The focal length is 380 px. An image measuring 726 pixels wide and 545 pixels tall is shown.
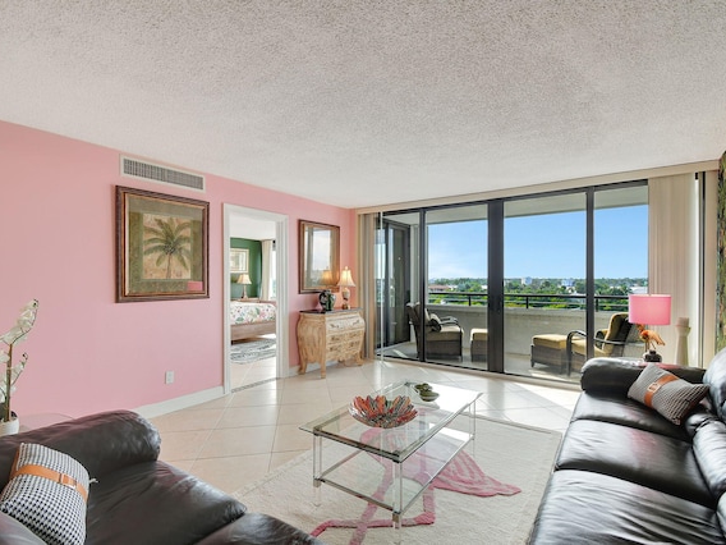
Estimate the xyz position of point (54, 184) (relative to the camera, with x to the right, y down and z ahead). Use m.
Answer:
(-2.40, -0.68, 2.95)

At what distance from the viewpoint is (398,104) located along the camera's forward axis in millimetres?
2406

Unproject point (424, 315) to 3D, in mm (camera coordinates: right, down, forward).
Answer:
(931, 640, 5603)

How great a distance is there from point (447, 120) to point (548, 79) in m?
0.71

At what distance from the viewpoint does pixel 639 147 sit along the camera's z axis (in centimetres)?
319

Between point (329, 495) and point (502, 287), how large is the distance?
3.50m

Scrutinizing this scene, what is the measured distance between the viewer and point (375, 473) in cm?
224

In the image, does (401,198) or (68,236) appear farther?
(401,198)

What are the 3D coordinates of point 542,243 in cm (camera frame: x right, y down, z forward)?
(223, -36, 463)

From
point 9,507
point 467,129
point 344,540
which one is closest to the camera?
point 9,507

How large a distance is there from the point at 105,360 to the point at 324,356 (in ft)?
7.93

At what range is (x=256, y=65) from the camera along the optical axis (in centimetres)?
199

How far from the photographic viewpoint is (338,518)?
2.02m

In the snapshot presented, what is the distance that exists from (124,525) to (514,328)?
4.51m

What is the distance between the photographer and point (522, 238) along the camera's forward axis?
4.76 m

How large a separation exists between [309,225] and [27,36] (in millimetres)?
3697

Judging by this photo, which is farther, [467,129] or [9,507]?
[467,129]

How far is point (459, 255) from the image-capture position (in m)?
5.24

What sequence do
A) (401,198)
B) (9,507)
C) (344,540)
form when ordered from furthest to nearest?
1. (401,198)
2. (344,540)
3. (9,507)

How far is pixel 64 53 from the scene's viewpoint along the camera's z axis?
1.87 metres

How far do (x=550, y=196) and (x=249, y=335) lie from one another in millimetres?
5570

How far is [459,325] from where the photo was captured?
5.34 meters

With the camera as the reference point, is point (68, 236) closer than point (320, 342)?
Yes
